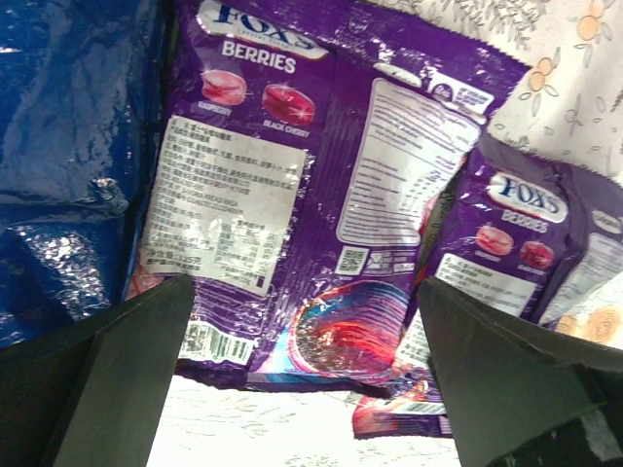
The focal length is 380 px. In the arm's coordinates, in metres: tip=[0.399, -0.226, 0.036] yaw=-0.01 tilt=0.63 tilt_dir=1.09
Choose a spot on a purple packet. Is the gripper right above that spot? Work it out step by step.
Purple packet: pixel (308, 151)
Where the gripper would land: (304, 286)
Offset right in the image ≈ -0.001 m
Offset up in the image ≈ 0.052 m
Image right, in the arm's axes = (cos(yaw), sin(yaw)) = (cos(-0.01), sin(-0.01)) = (1.000, -0.010)
Image up, in the arm's axes = (-sin(yaw), cos(yaw)) = (0.010, 1.000)
Move = offset right * image right + offset up * image up = -0.001 * (1.000, -0.010) + 0.052 * (0.010, 1.000) = (0.000, 0.052) m
New position = tip + move = (0.399, -0.226) + (0.000, 0.052) = (0.399, -0.174) m
Distance to move = sqrt(0.000^2 + 0.052^2) = 0.052 m
Lined up (within 0.02 m)? 0.052 >= 0.02, so no
